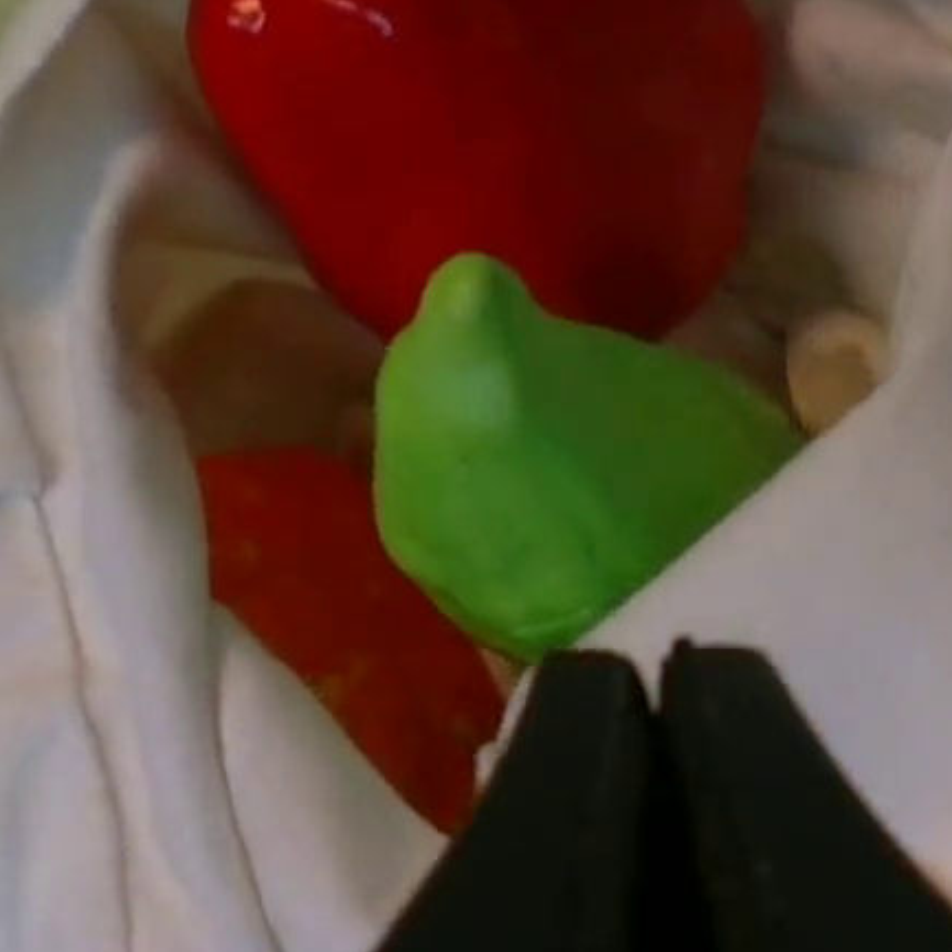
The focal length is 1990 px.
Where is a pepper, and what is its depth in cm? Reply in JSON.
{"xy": [480, 64], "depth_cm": 27.2}
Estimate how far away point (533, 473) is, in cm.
22.8
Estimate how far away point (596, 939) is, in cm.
8.4
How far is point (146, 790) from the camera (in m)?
0.24
